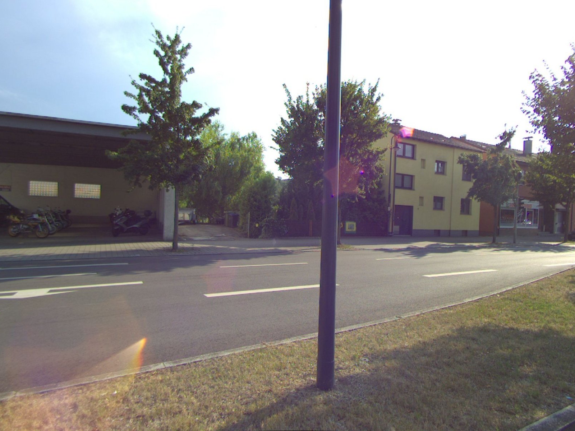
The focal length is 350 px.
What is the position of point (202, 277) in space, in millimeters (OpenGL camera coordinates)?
(-1963, -1373, -8242)

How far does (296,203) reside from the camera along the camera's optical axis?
26.7 meters

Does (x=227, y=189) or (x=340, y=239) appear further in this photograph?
(x=227, y=189)

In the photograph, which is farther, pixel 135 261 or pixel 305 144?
pixel 305 144

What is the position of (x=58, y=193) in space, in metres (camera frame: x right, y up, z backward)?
(-20.17, 1.86, -31.98)

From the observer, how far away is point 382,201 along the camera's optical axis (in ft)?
83.5

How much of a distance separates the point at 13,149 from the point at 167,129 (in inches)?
677

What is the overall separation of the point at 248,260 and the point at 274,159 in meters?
7.73

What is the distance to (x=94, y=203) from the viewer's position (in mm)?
33111

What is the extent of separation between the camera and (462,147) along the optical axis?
1144 inches

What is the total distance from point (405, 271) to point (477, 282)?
198 cm

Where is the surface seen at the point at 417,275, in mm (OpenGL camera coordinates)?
(3388, -1504, -9113)

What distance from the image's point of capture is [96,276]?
8155 millimetres

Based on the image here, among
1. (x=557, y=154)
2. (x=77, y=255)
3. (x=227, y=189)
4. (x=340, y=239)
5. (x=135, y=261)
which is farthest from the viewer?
(x=227, y=189)

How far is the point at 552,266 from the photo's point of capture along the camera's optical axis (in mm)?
10977

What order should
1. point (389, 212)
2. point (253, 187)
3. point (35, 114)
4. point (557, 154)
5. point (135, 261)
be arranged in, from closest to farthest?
point (557, 154)
point (135, 261)
point (35, 114)
point (253, 187)
point (389, 212)

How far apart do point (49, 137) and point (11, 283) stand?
1425 centimetres

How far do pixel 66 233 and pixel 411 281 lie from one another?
1730 cm

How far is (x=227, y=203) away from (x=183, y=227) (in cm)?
832

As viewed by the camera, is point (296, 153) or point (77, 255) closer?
point (77, 255)

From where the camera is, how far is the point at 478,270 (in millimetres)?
9850

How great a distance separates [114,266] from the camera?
9.74 metres

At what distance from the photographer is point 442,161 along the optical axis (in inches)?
1107
